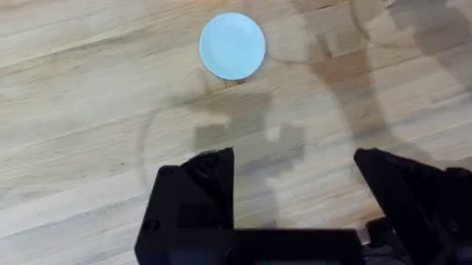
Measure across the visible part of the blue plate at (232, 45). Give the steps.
Actual size ≈ 11.7 cm
Edges: (198, 47), (265, 47)
Size in pixels = 265 - 198 = 67 px
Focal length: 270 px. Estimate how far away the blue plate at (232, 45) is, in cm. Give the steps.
Distance from the camera = focal length · actual size / size in pixels = 270 · 11.7 / 67 = 47.1 cm
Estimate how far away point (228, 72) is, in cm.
46.9
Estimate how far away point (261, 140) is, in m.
0.487
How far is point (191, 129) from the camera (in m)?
0.477
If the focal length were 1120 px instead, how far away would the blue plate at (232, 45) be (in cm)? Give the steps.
Distance from the camera = focal length · actual size / size in pixels = 1120 · 11.7 / 67 = 195.6 cm
